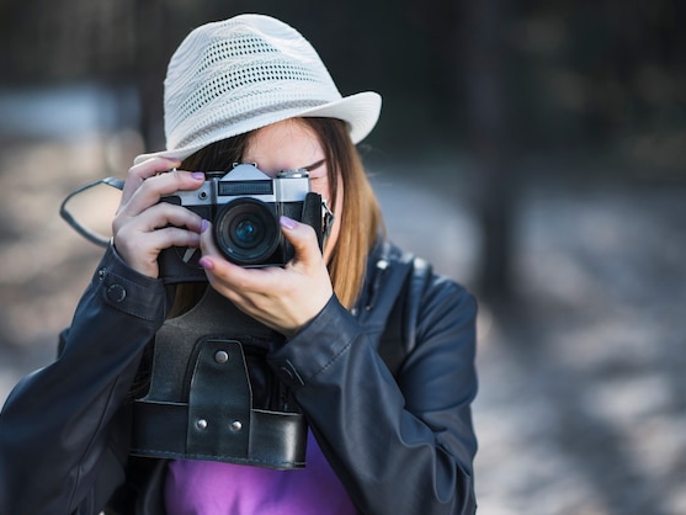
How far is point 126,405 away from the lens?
5.35ft

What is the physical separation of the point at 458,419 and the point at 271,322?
1.24ft

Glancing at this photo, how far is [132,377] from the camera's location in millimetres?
1528

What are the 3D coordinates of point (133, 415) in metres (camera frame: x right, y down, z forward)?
(-0.34, 0.26, 1.54)

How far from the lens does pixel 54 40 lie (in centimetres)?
2245

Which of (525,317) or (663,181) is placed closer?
(525,317)

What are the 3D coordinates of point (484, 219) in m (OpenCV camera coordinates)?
(1.02, -0.27, 6.75)

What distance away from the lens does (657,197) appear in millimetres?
9372

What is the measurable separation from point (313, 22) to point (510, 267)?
7.81 metres

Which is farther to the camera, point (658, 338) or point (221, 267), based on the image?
point (658, 338)

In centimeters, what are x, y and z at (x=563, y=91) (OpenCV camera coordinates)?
(286, -215, 1219)

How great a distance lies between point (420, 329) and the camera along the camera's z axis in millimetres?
1628

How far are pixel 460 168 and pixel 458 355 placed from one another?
11.1m

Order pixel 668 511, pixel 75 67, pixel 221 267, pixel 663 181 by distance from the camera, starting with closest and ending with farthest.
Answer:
pixel 221 267
pixel 668 511
pixel 663 181
pixel 75 67

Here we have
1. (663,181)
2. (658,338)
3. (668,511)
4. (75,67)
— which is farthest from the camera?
(75,67)

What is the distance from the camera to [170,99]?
1.71 m

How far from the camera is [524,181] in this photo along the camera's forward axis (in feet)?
36.9

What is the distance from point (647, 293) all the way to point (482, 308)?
116cm

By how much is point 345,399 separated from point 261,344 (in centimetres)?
20

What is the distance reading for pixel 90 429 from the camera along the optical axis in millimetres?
1479

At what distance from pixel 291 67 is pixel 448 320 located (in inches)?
20.4

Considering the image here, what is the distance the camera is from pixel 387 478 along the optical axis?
55.4 inches

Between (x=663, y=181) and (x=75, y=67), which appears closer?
(x=663, y=181)
